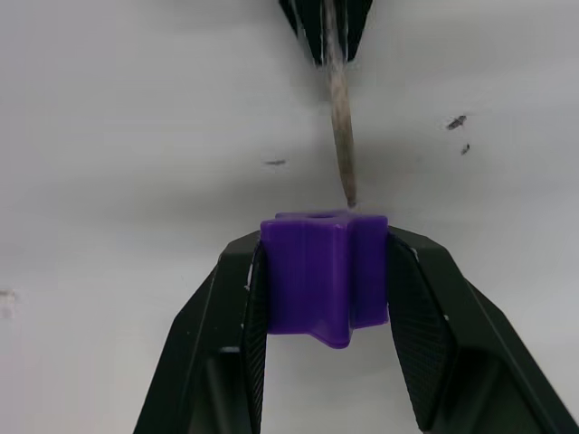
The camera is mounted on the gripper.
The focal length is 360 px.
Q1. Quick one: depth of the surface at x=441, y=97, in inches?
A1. About 4.6 in.

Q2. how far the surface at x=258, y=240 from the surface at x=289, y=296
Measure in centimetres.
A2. About 1.5 cm.

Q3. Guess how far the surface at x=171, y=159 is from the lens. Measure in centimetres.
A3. About 11.3 cm.

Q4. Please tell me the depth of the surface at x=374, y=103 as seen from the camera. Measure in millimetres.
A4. About 114 mm.

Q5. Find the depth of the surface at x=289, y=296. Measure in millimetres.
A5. About 85 mm.

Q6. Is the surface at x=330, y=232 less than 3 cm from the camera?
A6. No.

